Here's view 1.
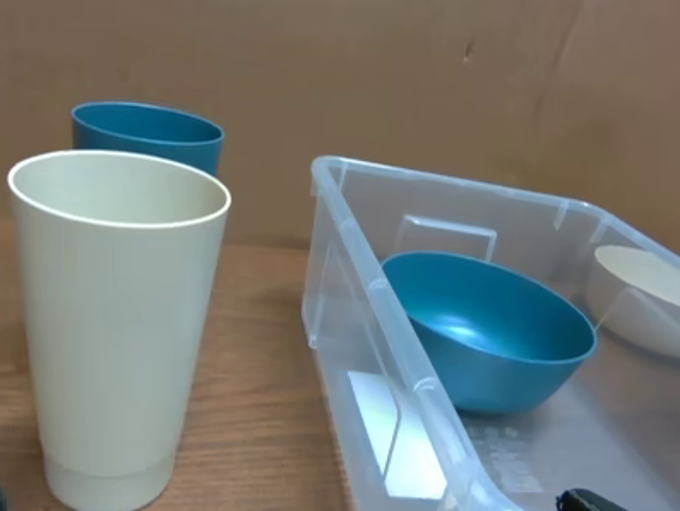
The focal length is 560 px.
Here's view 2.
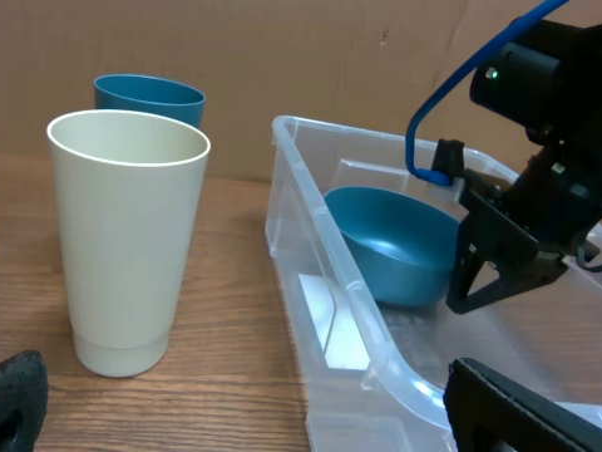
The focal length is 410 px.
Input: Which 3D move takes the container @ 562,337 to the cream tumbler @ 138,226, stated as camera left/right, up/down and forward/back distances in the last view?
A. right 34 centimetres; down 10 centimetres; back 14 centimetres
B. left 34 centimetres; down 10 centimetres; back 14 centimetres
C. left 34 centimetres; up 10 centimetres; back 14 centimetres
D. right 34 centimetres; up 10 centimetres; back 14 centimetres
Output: C
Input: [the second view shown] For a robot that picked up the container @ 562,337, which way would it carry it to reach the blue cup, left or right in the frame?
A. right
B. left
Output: B
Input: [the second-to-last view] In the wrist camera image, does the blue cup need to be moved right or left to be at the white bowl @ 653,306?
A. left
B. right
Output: B
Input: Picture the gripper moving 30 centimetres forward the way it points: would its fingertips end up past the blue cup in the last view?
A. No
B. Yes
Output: B
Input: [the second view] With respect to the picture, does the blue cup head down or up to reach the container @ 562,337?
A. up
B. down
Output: B
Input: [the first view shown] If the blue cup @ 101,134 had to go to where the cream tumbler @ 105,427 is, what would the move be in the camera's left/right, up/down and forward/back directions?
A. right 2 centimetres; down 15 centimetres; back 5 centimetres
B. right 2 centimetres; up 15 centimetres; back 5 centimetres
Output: A
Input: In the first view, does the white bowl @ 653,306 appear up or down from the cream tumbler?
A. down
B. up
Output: B
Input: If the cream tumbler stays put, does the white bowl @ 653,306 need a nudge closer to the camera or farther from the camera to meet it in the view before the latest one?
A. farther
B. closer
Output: B
